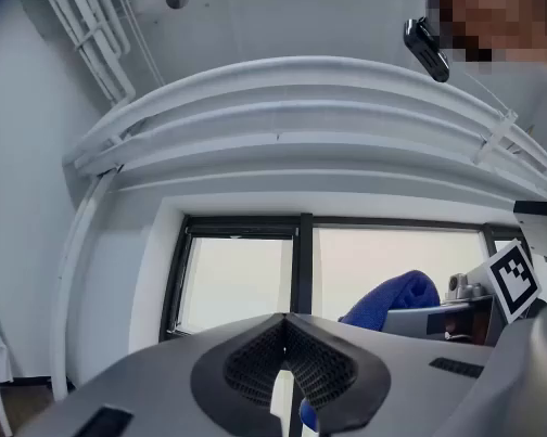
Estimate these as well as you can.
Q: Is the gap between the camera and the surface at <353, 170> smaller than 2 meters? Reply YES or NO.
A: YES
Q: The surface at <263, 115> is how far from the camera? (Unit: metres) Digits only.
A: 0.708
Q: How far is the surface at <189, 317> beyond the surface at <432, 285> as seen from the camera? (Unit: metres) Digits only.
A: 0.865
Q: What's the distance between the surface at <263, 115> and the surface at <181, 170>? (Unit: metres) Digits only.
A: 0.730
